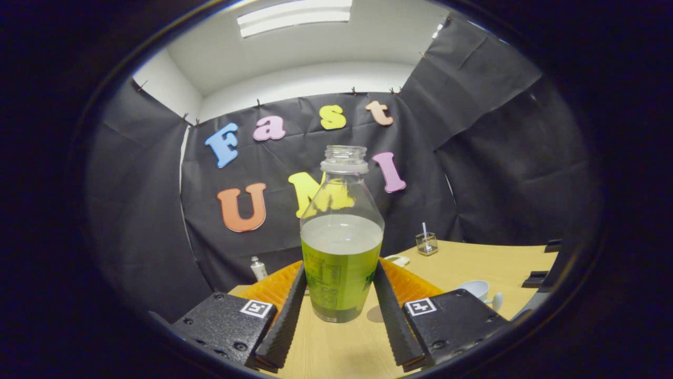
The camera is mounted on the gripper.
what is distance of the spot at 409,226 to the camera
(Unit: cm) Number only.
95.4
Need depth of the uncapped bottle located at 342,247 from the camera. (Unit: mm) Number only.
102
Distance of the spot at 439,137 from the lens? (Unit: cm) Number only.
105.6
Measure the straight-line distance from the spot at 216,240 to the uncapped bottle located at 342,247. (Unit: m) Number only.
0.960
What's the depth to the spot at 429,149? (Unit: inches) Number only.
44.3
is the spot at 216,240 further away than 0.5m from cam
Yes
